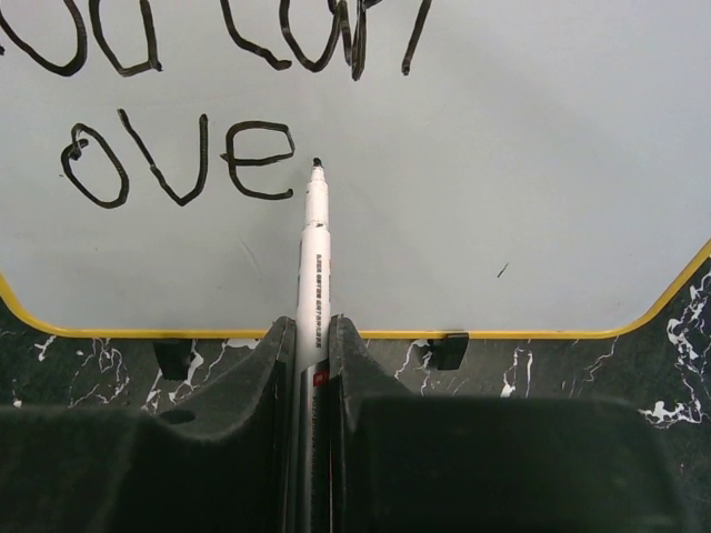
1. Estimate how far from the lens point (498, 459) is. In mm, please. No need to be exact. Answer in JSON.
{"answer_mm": 31}
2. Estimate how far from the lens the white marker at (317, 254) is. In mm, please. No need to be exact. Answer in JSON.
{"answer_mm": 148}
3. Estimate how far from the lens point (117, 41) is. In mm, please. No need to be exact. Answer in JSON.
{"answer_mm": 150}
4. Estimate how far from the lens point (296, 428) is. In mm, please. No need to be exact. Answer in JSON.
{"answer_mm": 118}
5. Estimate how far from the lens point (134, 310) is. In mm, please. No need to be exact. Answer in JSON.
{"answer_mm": 240}
